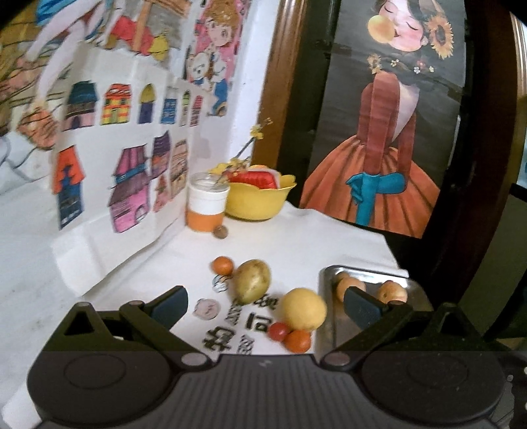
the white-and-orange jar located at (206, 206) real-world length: 12.3 centimetres
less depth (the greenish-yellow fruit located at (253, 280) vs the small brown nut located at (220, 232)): the greenish-yellow fruit
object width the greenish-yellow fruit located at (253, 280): 5.7 centimetres
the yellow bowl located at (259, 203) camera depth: 53.5 centimetres
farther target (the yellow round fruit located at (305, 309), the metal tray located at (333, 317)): the metal tray
